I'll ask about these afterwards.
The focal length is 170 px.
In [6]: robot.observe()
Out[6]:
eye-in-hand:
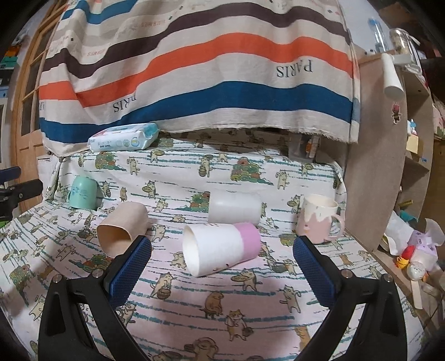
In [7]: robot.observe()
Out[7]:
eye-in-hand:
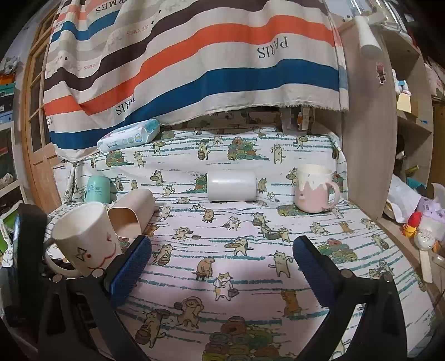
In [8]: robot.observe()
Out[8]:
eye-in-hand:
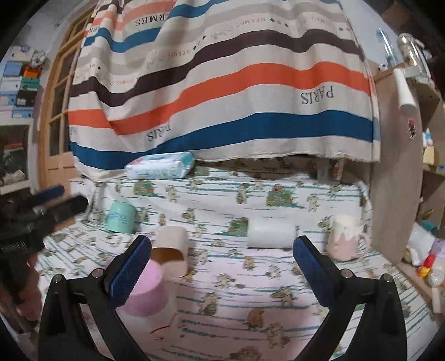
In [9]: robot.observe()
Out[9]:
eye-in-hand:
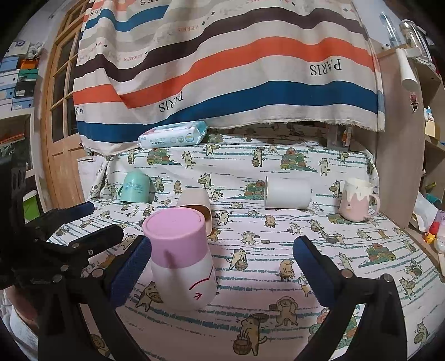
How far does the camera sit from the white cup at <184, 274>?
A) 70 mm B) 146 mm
B) 146 mm

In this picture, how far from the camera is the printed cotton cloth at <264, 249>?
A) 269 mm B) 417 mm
A) 269 mm

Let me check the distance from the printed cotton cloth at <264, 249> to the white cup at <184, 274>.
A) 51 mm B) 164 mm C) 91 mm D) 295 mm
B) 164 mm

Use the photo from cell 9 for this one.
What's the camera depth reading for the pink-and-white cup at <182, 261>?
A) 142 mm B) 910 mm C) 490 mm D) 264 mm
A) 142 mm

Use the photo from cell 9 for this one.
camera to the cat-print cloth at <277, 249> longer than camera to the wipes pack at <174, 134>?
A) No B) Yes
A) No

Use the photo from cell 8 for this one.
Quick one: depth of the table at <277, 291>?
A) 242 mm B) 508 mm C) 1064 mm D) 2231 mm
A) 242 mm

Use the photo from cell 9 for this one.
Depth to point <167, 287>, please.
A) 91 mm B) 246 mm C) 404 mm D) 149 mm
D) 149 mm

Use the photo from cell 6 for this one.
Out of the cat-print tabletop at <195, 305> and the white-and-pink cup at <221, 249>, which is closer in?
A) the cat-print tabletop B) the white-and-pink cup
A) the cat-print tabletop

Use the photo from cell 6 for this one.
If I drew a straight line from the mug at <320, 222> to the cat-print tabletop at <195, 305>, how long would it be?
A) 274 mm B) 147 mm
A) 274 mm

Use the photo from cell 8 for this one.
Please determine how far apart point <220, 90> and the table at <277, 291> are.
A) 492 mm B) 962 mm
A) 492 mm

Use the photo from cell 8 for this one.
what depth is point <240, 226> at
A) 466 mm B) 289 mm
A) 466 mm

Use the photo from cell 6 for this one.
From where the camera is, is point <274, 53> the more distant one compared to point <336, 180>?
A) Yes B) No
B) No

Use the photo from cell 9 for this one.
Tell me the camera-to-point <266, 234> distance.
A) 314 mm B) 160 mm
A) 314 mm

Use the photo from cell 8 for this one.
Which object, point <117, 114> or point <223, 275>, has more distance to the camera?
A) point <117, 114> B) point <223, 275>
A) point <117, 114>

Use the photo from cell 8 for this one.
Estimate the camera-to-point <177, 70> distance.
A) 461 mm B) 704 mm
A) 461 mm

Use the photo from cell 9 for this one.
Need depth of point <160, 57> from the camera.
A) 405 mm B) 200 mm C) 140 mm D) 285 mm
A) 405 mm

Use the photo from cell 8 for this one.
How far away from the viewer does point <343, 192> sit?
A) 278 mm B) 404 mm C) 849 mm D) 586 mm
B) 404 mm

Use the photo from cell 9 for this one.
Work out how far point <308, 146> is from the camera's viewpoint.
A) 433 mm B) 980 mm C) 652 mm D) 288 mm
A) 433 mm

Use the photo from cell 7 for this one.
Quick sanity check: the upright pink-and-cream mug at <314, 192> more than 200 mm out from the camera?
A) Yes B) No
A) Yes

